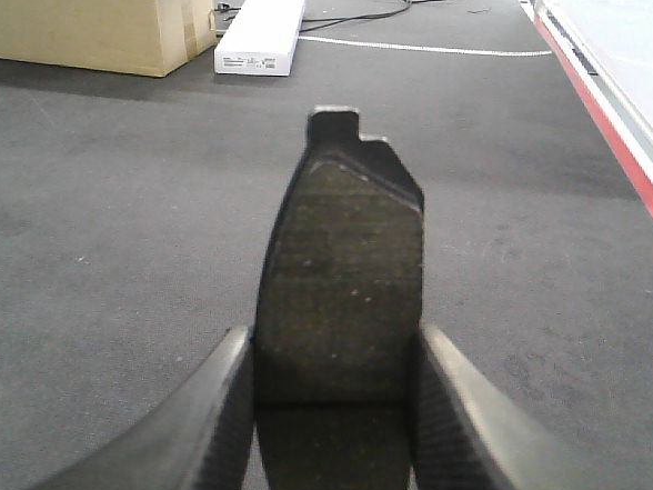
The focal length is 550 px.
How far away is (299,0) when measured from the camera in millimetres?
1348

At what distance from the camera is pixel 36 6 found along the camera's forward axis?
96.3 cm

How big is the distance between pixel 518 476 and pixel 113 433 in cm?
37.3

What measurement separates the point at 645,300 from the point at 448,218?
21.1 centimetres

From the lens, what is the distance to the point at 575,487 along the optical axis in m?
0.067

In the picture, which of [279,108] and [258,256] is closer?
[258,256]

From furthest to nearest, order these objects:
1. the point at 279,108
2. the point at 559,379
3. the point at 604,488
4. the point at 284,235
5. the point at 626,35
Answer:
the point at 626,35
the point at 279,108
the point at 559,379
the point at 284,235
the point at 604,488

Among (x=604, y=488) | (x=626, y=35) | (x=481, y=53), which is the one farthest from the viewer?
(x=481, y=53)

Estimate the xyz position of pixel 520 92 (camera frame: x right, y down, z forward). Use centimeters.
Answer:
(34.4, -27.1, 97.0)

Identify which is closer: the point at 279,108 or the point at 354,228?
the point at 354,228

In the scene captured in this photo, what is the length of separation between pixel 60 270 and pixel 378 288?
0.498m

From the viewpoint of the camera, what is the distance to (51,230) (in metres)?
0.587

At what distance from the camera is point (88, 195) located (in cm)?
64.9

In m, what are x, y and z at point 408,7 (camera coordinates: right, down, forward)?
(0.224, -0.654, 1.497)

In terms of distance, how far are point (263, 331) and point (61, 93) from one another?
947 millimetres

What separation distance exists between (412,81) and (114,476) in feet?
3.335

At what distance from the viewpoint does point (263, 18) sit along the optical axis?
3.882 ft

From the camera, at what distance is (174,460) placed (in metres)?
0.073

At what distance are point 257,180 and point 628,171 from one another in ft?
1.614

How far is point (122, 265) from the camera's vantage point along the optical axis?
21.30 inches

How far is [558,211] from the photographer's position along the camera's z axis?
2.115ft

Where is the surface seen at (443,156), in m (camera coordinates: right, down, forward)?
(0.163, -0.124, 0.760)
